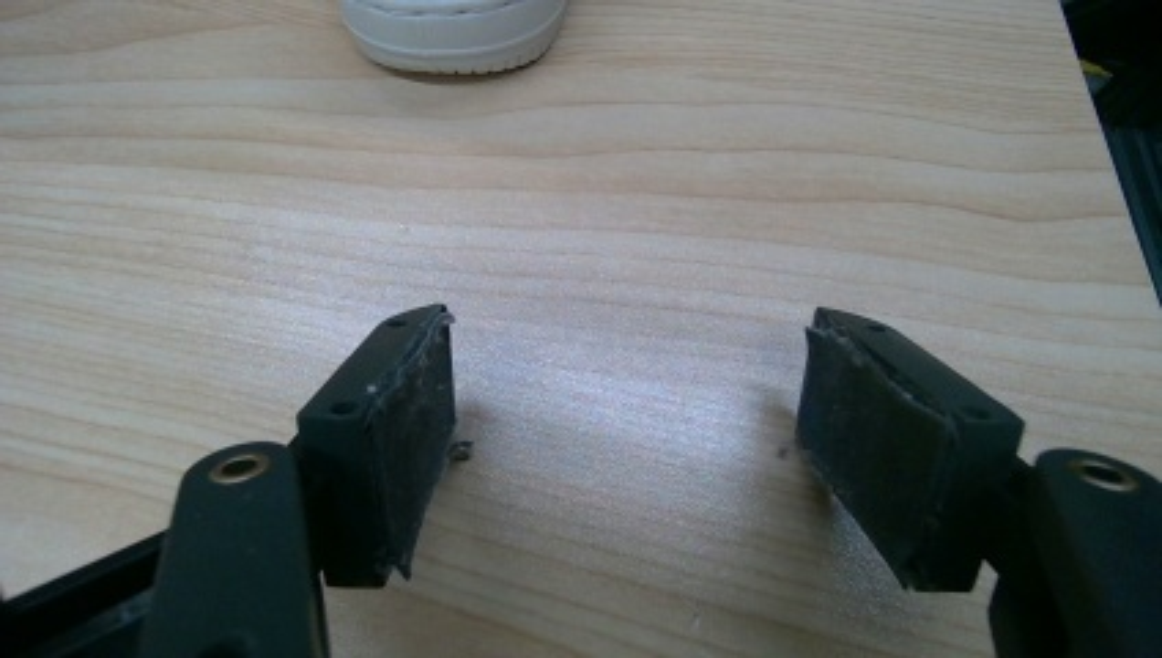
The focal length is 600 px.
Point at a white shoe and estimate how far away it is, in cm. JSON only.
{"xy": [453, 34], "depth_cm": 13.6}
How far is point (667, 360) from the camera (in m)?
0.113
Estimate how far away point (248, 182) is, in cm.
13.3
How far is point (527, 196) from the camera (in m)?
0.132
